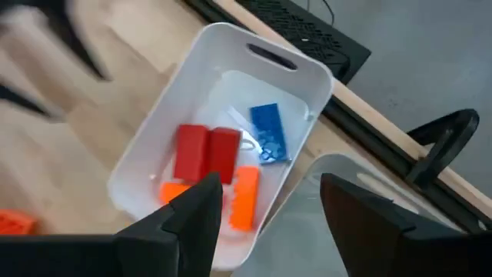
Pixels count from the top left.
Prompt: will need to grip the orange block at (243,206), how wide is it
[A] 0.022 metres
[B] 0.011 metres
Response: [A] 0.022 metres

Prompt: What's the biggest dimension of the orange block at (243,206)?
[A] 0.038 metres
[B] 0.108 metres
[C] 0.022 metres
[D] 0.064 metres
Response: [D] 0.064 metres

Prompt: Tell me the distance between the red block at (224,135) and the orange block at (243,206).
[A] 0.042 metres
[B] 0.142 metres
[C] 0.078 metres
Response: [C] 0.078 metres

